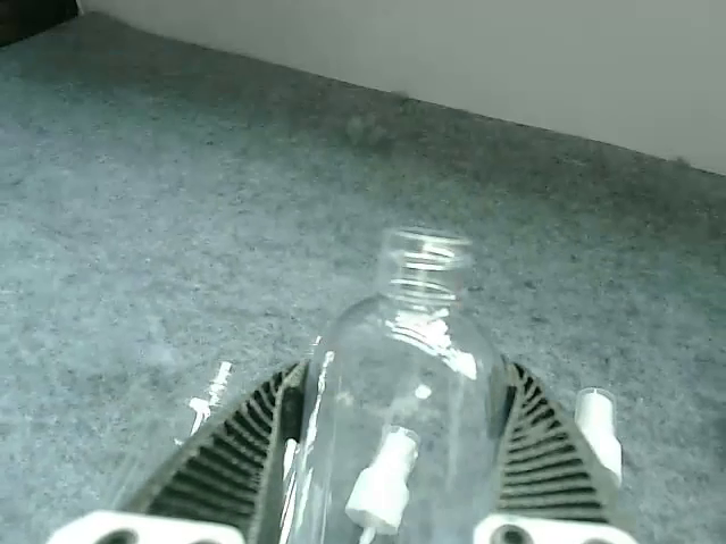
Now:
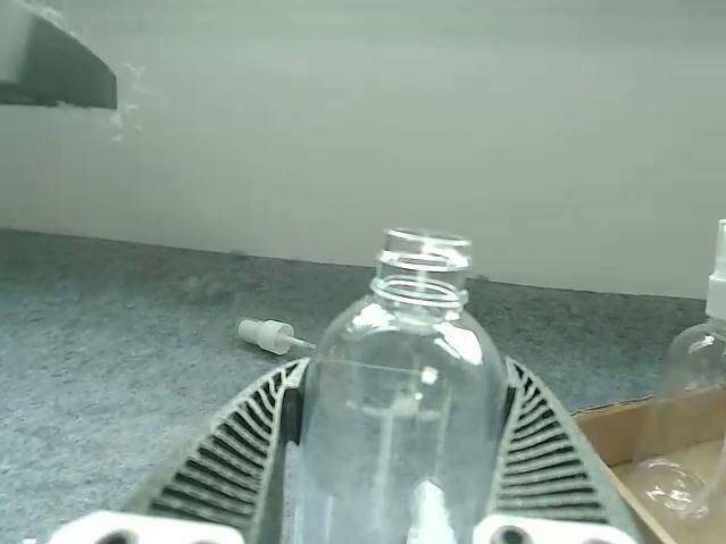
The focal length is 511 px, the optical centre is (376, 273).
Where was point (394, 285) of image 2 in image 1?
moved
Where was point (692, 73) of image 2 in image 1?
out of view
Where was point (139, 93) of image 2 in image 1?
out of view
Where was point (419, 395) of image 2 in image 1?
moved
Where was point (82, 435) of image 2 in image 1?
[258, 268]
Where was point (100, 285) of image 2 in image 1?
[266, 114]
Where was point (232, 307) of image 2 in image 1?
[395, 156]
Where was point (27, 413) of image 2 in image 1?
[210, 238]
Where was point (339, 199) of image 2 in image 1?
[527, 42]
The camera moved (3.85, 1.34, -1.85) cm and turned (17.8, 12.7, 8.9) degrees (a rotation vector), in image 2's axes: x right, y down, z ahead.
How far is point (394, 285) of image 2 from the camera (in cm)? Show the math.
Same point in image 1: it moved, so can't triangulate
Depth by eye ≈ 11.4 cm
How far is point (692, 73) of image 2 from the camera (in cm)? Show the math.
Same point in image 1: out of view, so can't triangulate
Depth by eye ≈ 37.2 cm
